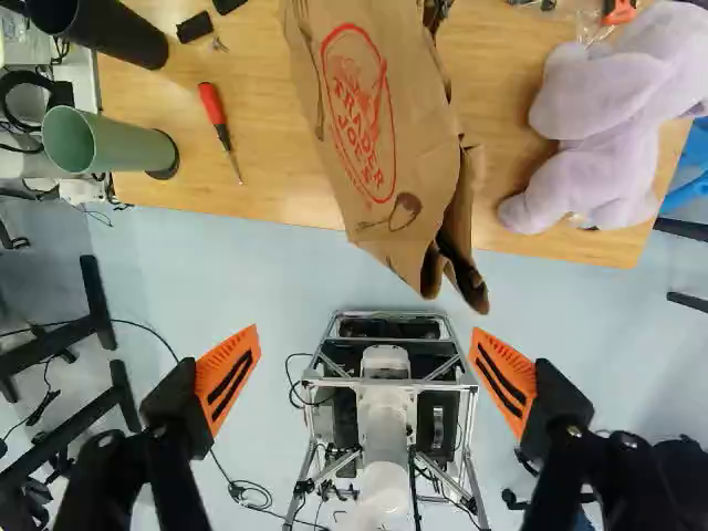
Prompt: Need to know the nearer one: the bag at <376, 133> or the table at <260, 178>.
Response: the bag

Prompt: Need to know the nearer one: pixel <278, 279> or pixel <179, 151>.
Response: pixel <179, 151>

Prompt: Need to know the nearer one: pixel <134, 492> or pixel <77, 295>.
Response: pixel <134, 492>

